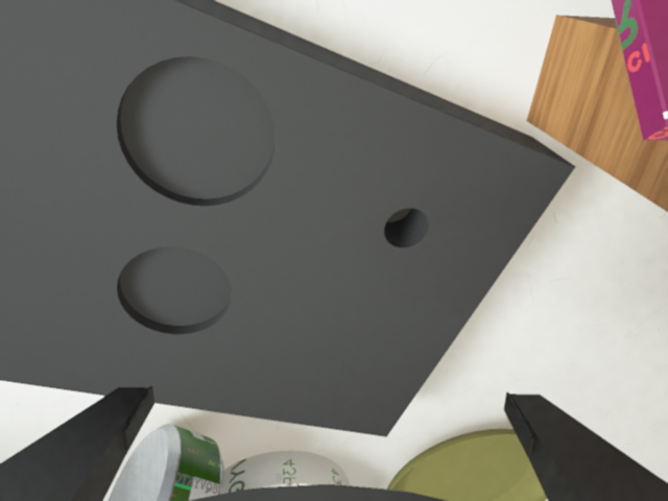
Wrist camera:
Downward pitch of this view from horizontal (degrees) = 56°
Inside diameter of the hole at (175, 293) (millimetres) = 46 millimeters
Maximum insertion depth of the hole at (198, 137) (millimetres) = 6 millimeters
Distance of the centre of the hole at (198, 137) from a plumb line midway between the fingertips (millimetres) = 45 millimeters
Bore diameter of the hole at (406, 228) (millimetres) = 19 millimeters
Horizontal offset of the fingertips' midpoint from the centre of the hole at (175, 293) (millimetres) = 63 millimeters
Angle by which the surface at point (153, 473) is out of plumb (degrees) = 0°
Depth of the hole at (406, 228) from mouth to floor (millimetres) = 23 millimeters
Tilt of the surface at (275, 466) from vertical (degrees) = 6°
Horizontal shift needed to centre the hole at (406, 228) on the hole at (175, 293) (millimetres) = 100 millimeters
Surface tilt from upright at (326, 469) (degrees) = 8°
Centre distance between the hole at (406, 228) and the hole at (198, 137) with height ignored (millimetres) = 89 millimeters
